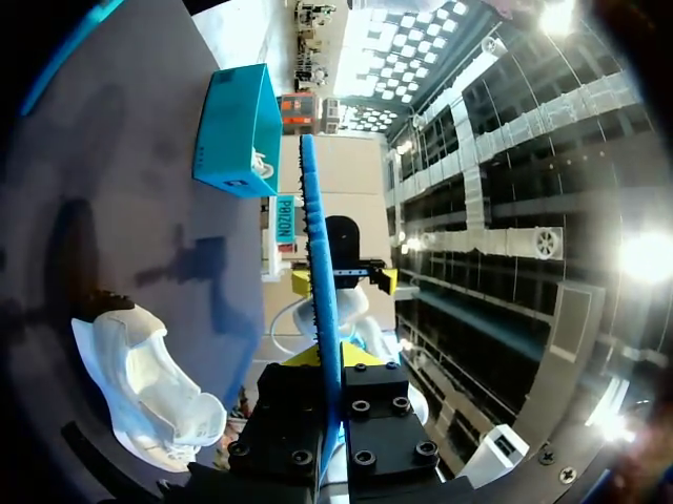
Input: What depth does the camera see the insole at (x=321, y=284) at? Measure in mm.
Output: 76 mm
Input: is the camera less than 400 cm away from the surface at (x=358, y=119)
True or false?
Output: false
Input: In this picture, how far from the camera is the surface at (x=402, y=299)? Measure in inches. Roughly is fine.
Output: 279 in
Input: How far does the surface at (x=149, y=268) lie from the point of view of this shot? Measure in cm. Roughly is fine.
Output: 26 cm
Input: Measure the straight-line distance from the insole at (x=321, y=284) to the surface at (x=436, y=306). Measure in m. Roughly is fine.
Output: 6.48 m
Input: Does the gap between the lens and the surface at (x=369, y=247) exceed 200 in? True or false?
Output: false
